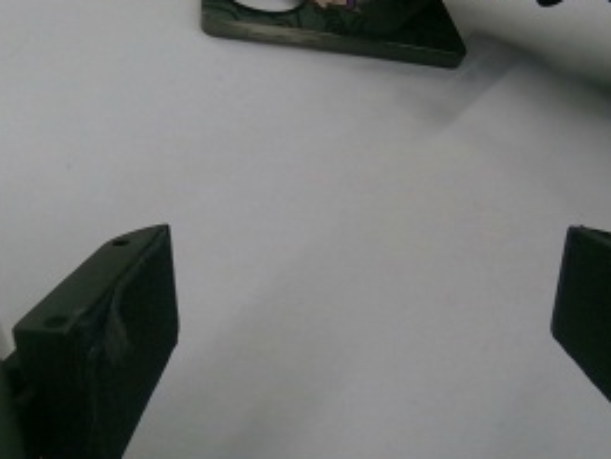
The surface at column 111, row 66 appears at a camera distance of 25.3 cm.
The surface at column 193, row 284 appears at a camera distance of 18.7 cm.
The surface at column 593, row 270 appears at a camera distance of 9.3 cm.
